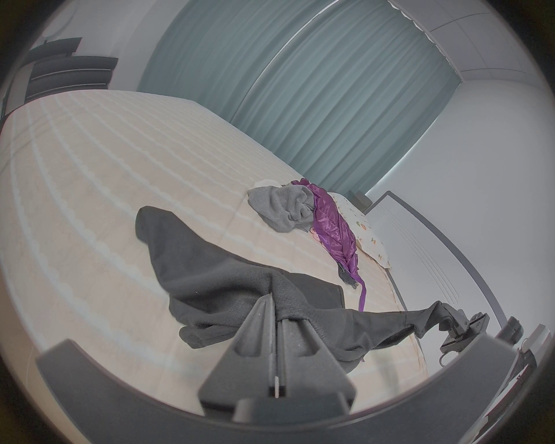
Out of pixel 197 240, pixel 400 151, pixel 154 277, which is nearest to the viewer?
pixel 154 277

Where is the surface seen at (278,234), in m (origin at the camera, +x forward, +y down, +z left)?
(0.401, 0.033, -0.005)

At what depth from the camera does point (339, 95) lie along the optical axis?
1110mm

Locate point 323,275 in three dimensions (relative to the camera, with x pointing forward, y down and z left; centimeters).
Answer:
(39.7, 15.0, -12.9)

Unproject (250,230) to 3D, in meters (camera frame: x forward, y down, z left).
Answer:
(0.341, 0.019, 0.061)

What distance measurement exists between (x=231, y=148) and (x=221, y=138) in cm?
10.1

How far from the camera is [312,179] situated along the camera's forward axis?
5.284 ft

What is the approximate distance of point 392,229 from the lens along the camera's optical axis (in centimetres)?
98.7

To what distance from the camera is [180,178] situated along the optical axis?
0.30 m

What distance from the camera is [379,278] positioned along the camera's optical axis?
0.69 meters

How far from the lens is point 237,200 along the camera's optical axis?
1.274 feet

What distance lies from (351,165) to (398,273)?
1171 millimetres

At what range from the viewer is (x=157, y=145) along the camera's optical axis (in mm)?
321

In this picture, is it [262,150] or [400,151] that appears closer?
[262,150]

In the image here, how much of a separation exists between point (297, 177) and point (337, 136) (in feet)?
2.38

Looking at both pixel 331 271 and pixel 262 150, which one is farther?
pixel 262 150

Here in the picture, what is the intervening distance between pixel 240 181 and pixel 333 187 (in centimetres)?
140.5

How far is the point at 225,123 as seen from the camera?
100.8cm

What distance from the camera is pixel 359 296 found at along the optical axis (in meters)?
0.43

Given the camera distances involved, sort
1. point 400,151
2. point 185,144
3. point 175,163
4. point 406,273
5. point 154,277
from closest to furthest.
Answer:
point 154,277 < point 175,163 < point 185,144 < point 406,273 < point 400,151

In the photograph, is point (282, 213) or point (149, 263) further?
point (282, 213)

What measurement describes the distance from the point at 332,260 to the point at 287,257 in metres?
0.22

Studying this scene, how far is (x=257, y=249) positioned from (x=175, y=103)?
1093 mm
